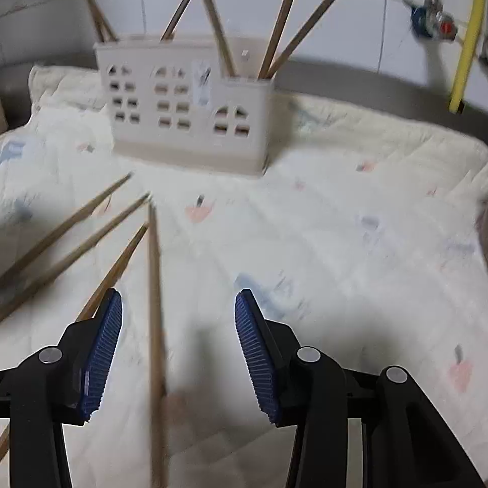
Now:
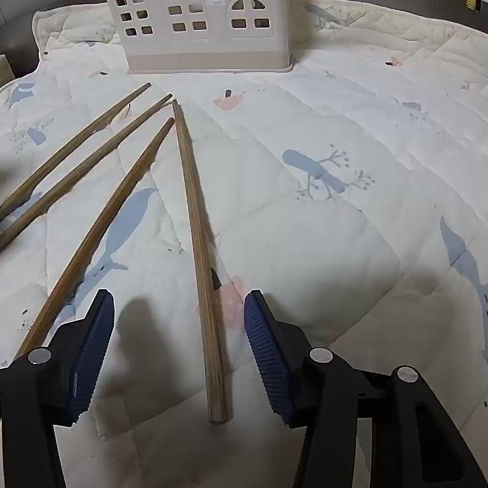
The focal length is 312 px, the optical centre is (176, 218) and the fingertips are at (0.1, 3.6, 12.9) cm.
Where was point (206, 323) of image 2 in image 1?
[154, 422]
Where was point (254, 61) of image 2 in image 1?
[230, 164]
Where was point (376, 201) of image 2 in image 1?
[308, 331]
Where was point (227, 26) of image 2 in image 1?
[210, 130]
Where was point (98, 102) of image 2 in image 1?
[82, 184]
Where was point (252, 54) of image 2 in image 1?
[228, 158]
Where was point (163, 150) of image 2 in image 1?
[135, 258]
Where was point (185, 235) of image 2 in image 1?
[144, 348]
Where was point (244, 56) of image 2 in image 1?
[221, 158]
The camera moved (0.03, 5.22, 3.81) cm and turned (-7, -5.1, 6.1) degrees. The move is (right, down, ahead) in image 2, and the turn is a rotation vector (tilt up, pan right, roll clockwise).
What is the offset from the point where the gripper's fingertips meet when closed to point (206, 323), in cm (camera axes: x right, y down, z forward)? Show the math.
Same point in image 1: (154, 422)
Lens distortion: too large to triangulate
Depth by eye ≈ 12.4 cm
Right of the camera ≈ 1.3 cm
Down from the camera ≈ 4.4 cm
Offset = (right, down, depth) - fingertips = (1.3, 4.4, 12.4) - (0.1, 3.6, 12.9) = (1.2, 0.8, -0.5) cm
Between the fingers? yes
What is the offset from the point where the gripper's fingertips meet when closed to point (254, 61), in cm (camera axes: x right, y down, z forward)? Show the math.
Same point in image 1: (230, 164)
Lens distortion: too large to triangulate
Depth by eye ≈ 27.6 cm
Right of the camera ≈ 7.8 cm
Down from the camera ≈ -15.7 cm
Offset = (right, down, depth) - fingertips = (7.8, -15.7, 27.6) - (0.1, 3.6, 12.9) = (7.7, -19.3, 14.7) cm
Between the fingers? no
